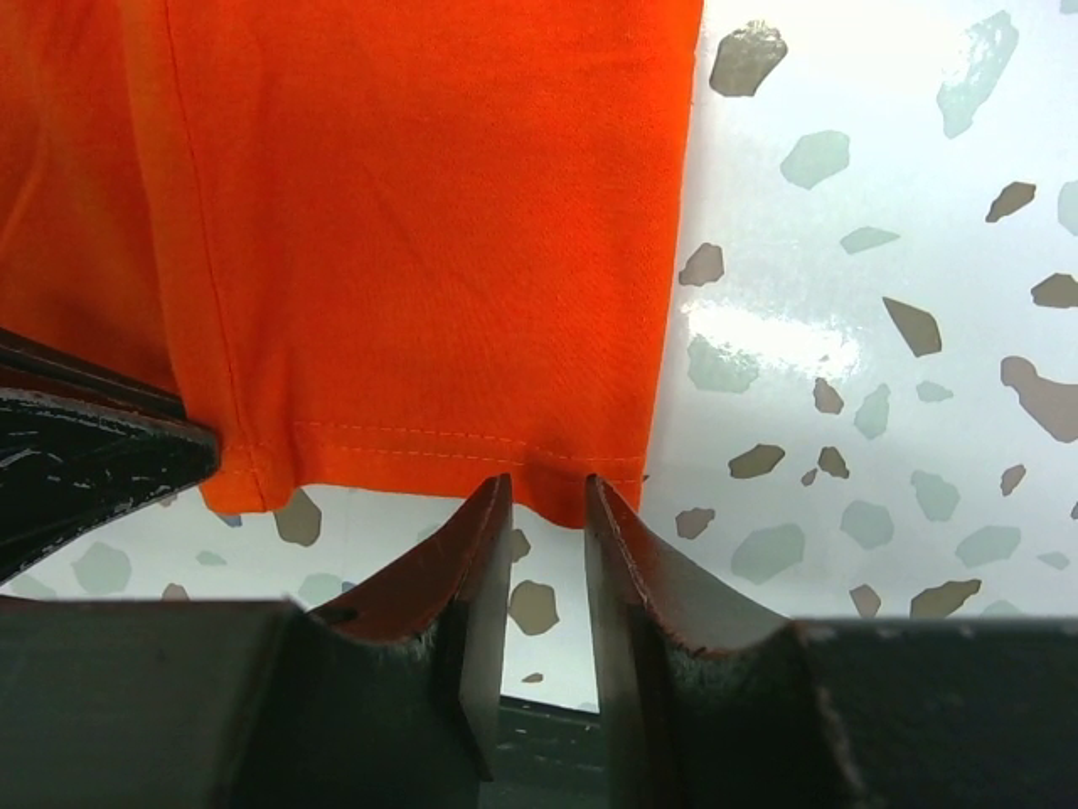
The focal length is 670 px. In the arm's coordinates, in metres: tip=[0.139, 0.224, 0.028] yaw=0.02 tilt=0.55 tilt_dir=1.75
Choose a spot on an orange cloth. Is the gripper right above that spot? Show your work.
Orange cloth: pixel (373, 226)
Going straight down, the gripper lands at: (551, 470)
Offset right in the picture ≈ -0.040 m
Offset up in the picture ≈ 0.058 m
Picture right, in the arm's axes = (cos(yaw), sin(yaw)) = (cos(0.02), sin(0.02)) = (1.000, 0.020)
Picture up, in the arm's axes = (-sin(yaw), cos(yaw)) = (-0.020, 1.000)
Move = offset right × picture right + offset up × picture up = -0.040 × (1.000, 0.020) + 0.058 × (-0.020, 1.000) = (-0.041, 0.057) m
New position = tip + move = (0.139, 0.224) + (-0.041, 0.057) = (0.098, 0.281) m
Length of the move = √((-0.041)² + 0.057²) = 0.070 m
Lined up (within 0.02 m)? 0.070 ≥ 0.02, so no
